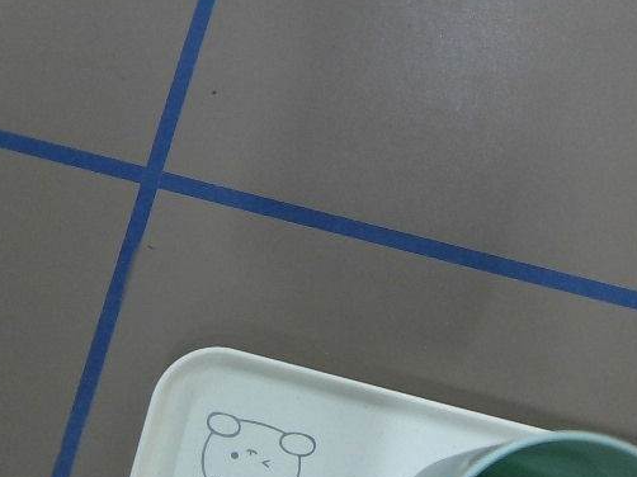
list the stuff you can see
white tray with a cartoon face, pale green rimmed object, blue lines, grey-brown surface
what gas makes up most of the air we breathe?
nitrogen
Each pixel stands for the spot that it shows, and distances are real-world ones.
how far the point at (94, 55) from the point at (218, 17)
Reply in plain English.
~2.9 inches
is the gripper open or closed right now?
can't tell, since no gripper fingers are clearly visible in the photo.
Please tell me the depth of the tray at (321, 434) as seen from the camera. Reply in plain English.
12.2 inches from the camera.
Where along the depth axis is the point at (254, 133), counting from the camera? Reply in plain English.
That's 13.1 inches.
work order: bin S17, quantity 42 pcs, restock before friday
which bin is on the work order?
S17
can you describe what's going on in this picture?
a flat grey-brown surface is crossed by two dark blue lines that meet near the left side. at the bottom there's part of a white tray with rounded corners and a simple cartoon animal face drawn on it. a pale greenish rounded object with a rim pokes in at the bottom right corner.
